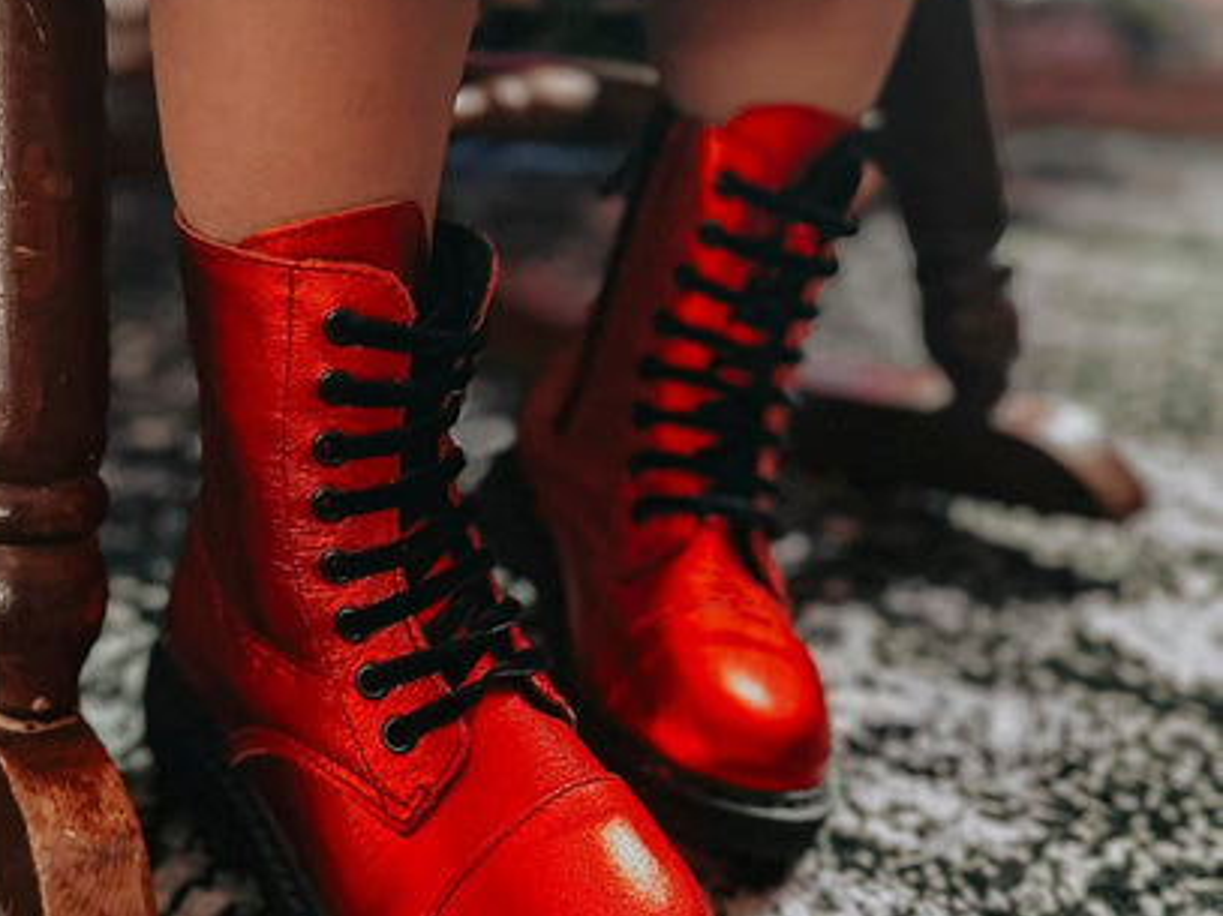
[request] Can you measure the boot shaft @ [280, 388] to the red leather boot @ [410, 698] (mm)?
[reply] 69 millimetres
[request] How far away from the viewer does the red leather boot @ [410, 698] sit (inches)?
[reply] 17.9 inches
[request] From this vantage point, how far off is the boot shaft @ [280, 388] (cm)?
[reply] 45.2 centimetres
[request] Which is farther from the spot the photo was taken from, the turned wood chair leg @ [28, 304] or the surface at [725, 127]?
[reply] the surface at [725, 127]
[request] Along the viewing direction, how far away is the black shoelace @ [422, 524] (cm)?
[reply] 46.8 centimetres
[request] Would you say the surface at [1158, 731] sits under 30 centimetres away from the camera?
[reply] no
